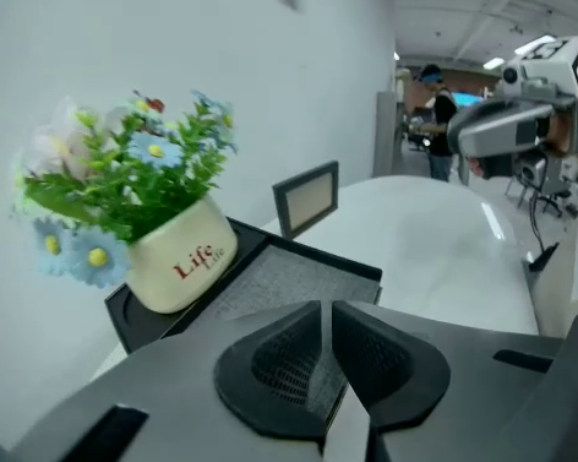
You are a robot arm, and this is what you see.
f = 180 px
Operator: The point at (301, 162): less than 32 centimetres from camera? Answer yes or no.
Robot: No
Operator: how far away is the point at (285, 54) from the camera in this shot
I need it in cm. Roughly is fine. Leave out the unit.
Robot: 31
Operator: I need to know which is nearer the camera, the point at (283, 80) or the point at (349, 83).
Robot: point at (283, 80)
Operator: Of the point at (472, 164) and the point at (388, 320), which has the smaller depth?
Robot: point at (388, 320)
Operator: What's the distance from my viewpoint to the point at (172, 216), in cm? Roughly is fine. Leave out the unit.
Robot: 14
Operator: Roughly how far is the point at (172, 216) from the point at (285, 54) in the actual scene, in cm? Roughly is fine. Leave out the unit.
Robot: 43
